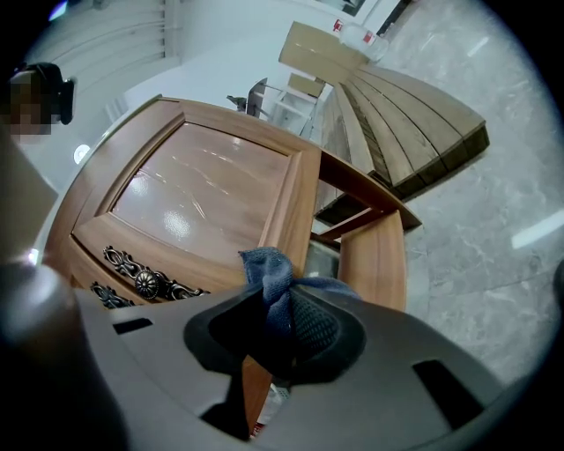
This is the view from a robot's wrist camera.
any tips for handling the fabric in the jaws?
Keep a firm grip on the bunched part and don't let the loose ends snag on the wood edges.
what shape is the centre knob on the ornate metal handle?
Round, like a flower
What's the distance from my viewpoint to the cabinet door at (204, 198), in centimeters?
13.3 cm.
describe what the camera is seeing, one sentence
A gripper holds a bluish cloth next to a brown wooden cabinet with ornate metal handles, with a slatted wooden piece and cardboard boxes on a grey floor behind.
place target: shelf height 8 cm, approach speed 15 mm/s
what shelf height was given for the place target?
8 cm
